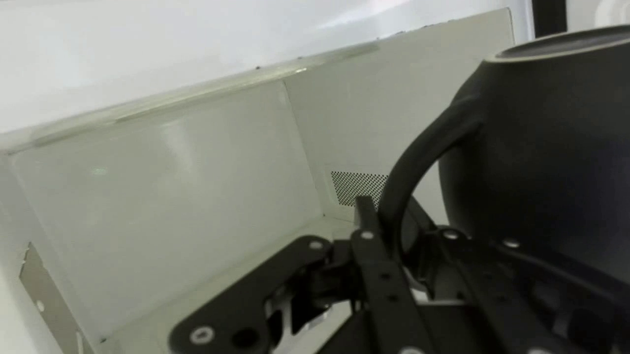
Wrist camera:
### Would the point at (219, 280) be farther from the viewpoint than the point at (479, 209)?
yes

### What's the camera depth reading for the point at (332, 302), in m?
0.124 meters

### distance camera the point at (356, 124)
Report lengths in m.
0.459 meters

